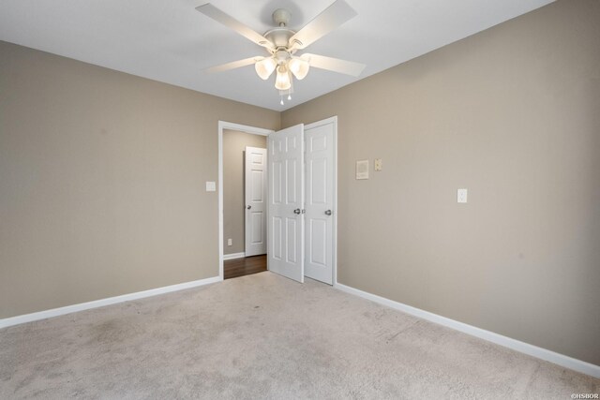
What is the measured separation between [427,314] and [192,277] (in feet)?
8.93

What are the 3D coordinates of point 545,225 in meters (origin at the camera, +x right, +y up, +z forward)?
(1.73, -0.18, 1.96)

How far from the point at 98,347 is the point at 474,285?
3.02 m

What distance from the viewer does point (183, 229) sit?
3438 mm

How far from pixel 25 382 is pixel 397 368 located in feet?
7.71

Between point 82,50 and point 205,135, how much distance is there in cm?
141

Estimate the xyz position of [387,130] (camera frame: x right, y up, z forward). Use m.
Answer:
(0.92, 0.73, 2.92)

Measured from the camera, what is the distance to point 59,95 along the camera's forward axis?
264cm

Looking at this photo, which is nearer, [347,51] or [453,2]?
[453,2]

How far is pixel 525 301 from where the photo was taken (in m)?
2.05

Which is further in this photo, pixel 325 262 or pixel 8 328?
pixel 325 262

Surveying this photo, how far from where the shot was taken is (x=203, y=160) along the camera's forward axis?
3584 mm

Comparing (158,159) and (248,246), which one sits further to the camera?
(248,246)

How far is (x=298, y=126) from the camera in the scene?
3648 millimetres

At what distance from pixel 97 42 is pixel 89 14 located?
427mm

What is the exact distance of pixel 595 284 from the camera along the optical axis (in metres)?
1.78

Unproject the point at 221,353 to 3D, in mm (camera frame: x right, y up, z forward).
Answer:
(-575, -1130, 2035)

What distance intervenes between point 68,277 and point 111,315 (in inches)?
22.1

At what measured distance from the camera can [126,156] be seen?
3021mm

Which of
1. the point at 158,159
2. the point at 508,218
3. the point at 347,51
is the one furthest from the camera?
the point at 158,159

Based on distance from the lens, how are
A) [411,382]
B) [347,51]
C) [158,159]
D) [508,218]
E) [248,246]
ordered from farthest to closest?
[248,246], [158,159], [347,51], [508,218], [411,382]

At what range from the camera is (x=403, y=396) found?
1.60m

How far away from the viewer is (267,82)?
10.6 ft
